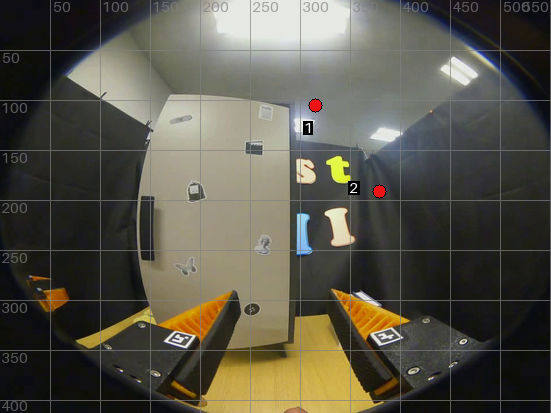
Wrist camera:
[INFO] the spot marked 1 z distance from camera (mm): 1185
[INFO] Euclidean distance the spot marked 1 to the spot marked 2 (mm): 1129
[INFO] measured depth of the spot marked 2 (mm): 419
